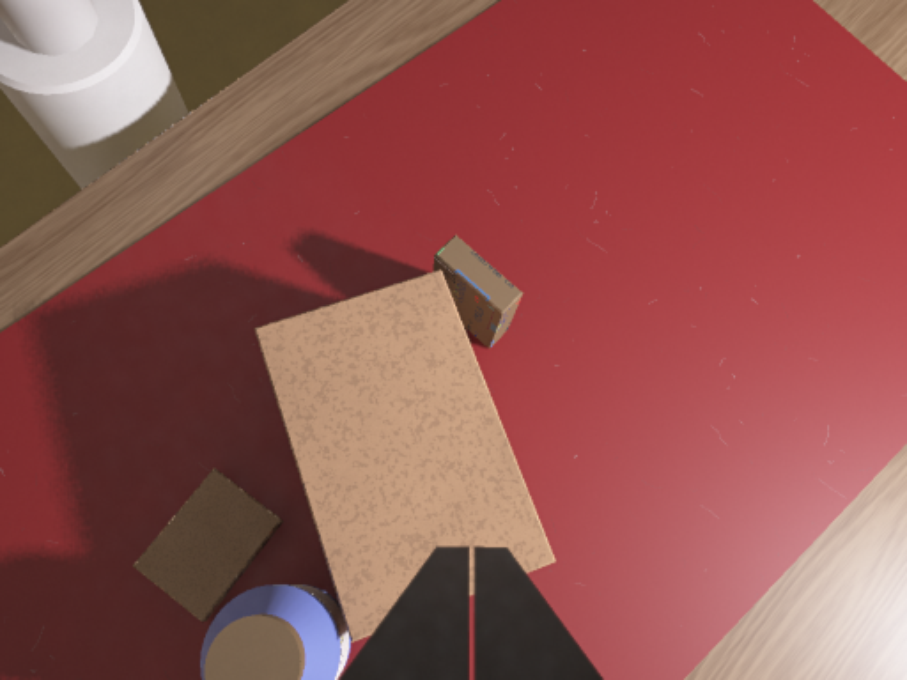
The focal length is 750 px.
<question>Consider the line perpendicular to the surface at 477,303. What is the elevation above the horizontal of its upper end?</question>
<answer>About 1 degree.</answer>
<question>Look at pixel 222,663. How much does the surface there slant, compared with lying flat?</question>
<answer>About 0 degrees.</answer>
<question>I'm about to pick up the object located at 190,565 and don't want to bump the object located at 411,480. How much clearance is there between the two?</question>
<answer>About 1.9 cm.</answer>
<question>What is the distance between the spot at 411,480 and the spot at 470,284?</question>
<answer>About 9.9 cm.</answer>
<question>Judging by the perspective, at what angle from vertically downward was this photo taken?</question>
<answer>About 18 degrees.</answer>
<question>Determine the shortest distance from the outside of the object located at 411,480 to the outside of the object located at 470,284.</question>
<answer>About 1.2 cm.</answer>
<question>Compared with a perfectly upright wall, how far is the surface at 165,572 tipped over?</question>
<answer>About 90 degrees.</answer>
